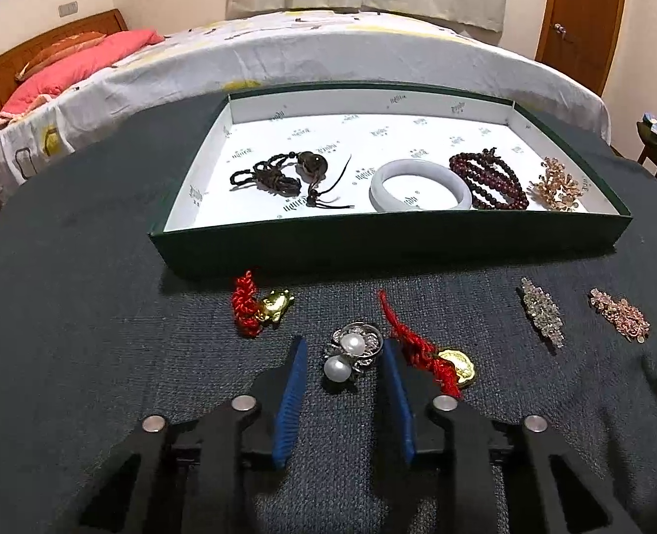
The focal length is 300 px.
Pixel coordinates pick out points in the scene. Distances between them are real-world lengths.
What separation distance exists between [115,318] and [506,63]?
67.9 cm

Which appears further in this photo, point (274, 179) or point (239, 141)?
point (239, 141)

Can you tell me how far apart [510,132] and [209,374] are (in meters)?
0.37

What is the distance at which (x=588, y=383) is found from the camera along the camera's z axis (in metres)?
0.11

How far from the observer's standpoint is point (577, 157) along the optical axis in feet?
0.66

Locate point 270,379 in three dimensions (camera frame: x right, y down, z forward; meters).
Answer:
(-0.019, 0.036, 0.091)

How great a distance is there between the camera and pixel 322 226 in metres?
0.13

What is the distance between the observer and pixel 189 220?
17.5cm

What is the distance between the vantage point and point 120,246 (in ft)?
0.58

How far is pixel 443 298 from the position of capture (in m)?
0.15

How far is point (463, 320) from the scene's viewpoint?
0.449ft

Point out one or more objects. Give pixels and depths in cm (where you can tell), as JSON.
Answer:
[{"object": "pearl brooch", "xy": [351, 354], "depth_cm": 12.2}, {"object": "clear crystal hair clip", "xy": [541, 311]}, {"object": "dark knotted cord pendant", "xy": [284, 183]}, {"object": "dark cloth-covered table", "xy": [100, 298], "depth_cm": 14.8}, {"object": "pale jade bangle", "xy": [419, 188]}, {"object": "green tray", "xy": [395, 244], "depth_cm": 14.7}]

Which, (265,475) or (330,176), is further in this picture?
(330,176)

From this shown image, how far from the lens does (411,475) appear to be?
9.3 cm

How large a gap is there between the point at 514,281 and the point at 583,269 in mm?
70

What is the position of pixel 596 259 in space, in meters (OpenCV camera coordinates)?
(0.201, -0.007, 0.161)

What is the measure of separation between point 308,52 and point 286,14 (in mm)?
1161

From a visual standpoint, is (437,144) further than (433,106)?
No
